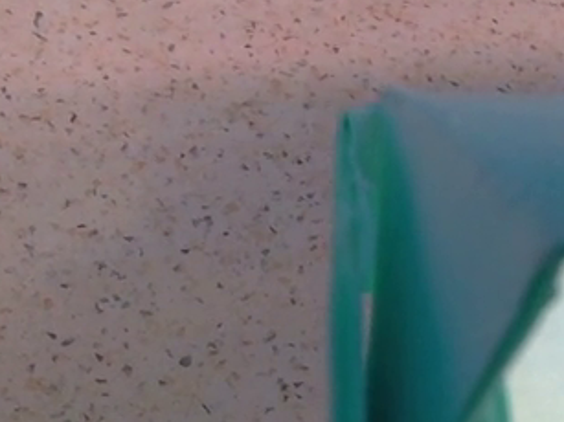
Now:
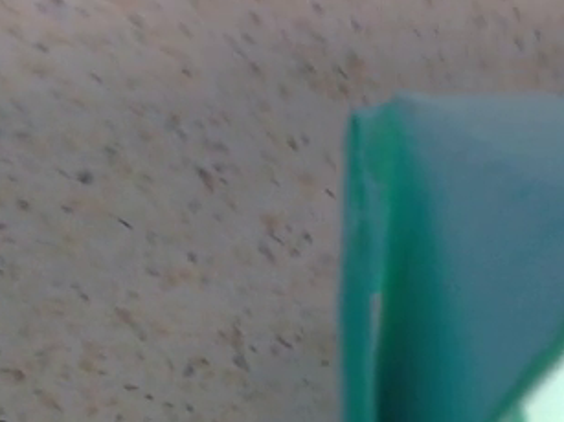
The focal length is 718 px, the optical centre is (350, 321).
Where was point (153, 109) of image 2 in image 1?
[257, 322]
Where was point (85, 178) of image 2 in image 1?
[185, 362]
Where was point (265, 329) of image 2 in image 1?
out of view
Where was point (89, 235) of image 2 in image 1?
[173, 410]
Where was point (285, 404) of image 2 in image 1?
out of view
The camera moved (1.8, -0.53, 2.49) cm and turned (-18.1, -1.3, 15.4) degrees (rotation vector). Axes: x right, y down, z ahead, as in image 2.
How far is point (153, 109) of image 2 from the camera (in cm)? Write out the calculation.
Same point in image 1: (257, 322)
Lens distortion: small
Corrected for the turn = (257, 322) rotated by (18.1, 1.3, -15.4) degrees = (242, 115)
Disparity in x = 242 - 153 = 89 px
Pixels from centre = 242 - 350 = -108 px
Depth = (focal length × move right - pixels from centre × move ahead) / disparity = (718 × 1.8 - (-108) × 2.49) / 89 = (1292.4 - (-268.92)) / 89 = 1561.32 / 89 = 17.5 cm
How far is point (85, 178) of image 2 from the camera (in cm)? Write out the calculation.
Same point in image 1: (185, 362)
Lens distortion: small
Corrected for the turn = (185, 362) rotated by (18.1, 1.3, -15.4) degrees = (185, 176)
Disparity in x = 185 - 85 = 100 px
Pixels from centre = 185 - 350 = -165 px
Depth = (focal length × move right - pixels from centre × move ahead) / disparity = (718 × 1.8 - (-165) × 2.49) / 100 = (1292.4 - (-410.85)) / 100 = 1703.25 / 100 = 17.0 cm
